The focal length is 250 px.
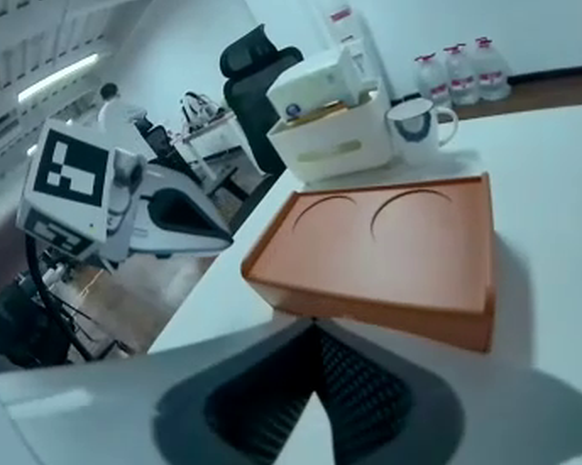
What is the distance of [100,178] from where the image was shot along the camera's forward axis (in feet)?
0.59

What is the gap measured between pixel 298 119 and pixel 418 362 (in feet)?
1.35

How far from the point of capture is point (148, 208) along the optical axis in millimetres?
232

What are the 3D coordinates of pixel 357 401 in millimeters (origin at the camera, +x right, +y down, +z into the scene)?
(22, 60, 81)

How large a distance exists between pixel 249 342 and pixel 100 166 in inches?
7.36

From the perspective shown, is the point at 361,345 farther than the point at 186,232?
No

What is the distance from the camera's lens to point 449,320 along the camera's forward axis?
0.529 ft

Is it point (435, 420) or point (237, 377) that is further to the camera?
point (237, 377)

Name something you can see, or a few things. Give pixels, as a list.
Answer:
- box [383, 246]

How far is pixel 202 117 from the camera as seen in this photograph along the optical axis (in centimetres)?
225.0

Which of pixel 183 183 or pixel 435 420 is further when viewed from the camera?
pixel 183 183

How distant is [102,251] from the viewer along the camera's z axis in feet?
0.62

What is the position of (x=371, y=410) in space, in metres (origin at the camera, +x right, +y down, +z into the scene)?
(0.024, 0.058, 0.073)

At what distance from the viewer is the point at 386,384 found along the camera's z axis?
66mm

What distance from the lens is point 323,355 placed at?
0.10 m

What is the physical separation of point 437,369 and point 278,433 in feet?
0.21

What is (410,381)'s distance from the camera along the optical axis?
59 mm

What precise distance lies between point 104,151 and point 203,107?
2.39m
